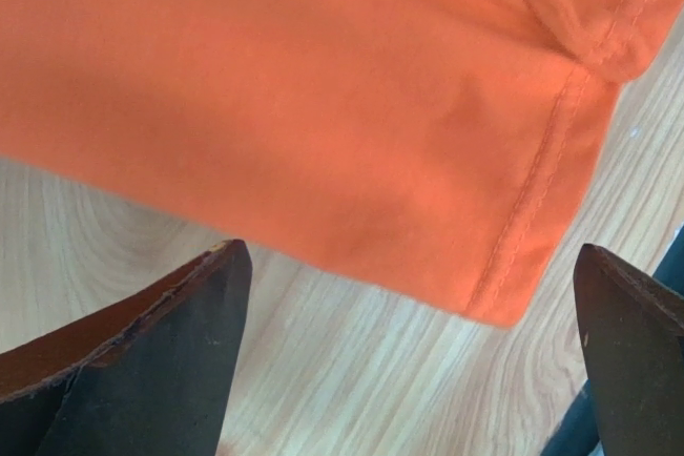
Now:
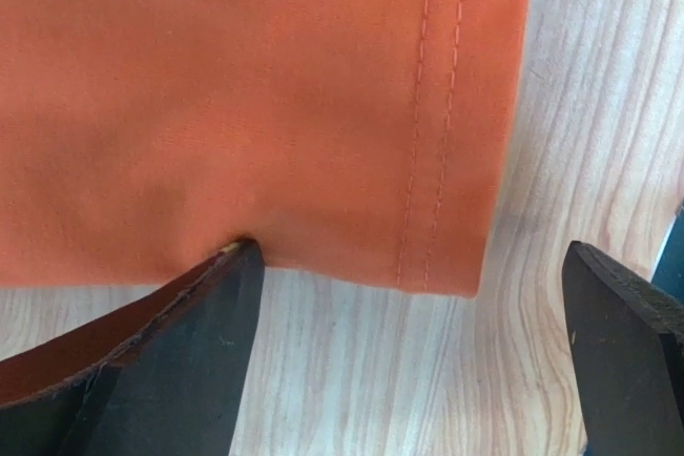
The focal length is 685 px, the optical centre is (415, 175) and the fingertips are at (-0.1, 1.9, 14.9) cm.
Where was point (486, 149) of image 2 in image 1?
[556, 227]
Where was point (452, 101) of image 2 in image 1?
[546, 192]
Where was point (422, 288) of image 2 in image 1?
[477, 317]
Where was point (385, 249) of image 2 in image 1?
[468, 284]
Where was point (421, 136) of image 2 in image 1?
[520, 210]
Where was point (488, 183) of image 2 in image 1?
[547, 250]
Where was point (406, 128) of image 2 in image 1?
[512, 203]
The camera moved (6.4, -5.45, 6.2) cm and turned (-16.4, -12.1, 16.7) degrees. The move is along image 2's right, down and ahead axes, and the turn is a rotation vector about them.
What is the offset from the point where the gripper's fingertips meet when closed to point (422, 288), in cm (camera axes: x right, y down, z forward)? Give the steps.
Match in image 1: (477, 317)
Lens distortion: small
With the camera's turn undone = (477, 317) rotated by (16.4, 12.1, -16.7) degrees = (636, 77)
Shift in x = 636 − 422 = 214 px
Pixels from centre = 636 − 415 = 221 px
Depth = (focal length × move right − pixels from centre × move ahead) ÷ shift = (685 × 6.4 − 221 × 6.2) ÷ 214 = (4384 − 1370.2) ÷ 214 = 3013.8 ÷ 214 = 14.1 cm
Right of the camera = (x − centre x) × depth ÷ focal length = (422 − 415) × 14.1 ÷ 685 = 0.1 cm
Down from the camera = (y − centre y) × depth ÷ focal length = (288 − 175) × 14.1 ÷ 685 = 2.3 cm
From the fingertips = (right, down, depth) − fingertips = (0.1, 2.3, 14.1) − (-0.1, 1.9, 14.9) = (0.2, 0.4, -0.8) cm
Between the fingers? yes
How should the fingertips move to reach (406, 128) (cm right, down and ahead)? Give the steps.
Match in image 1: (512, 203)
Lens distortion: small
With the camera's turn undone = (512, 203) rotated by (16.4, 12.1, -16.7) degrees = (646, -53)
Shift in x = 646 − 406 = 240 px
Pixels from centre = 646 − 415 = 231 px
Depth = (focal length × move right − pixels from centre × move ahead) ÷ shift = (685 × 6.4 − 231 × 6.2) ÷ 240 = (4384 − 1432.2) ÷ 240 = 2951.8 ÷ 240 = 12.3 cm
Right of the camera = (x − centre x) × depth ÷ focal length = (406 − 415) × 12.3 ÷ 685 = -0.2 cm
Down from the camera = (y − centre y) × depth ÷ focal length = (128 − 175) × 12.3 ÷ 685 = -0.8 cm
From the fingertips = (right, down, depth) − fingertips = (-0.2, -0.8, 12.3) − (-0.1, 1.9, 14.9) = (-0.1, -2.7, -2.6) cm
Between the fingers? no
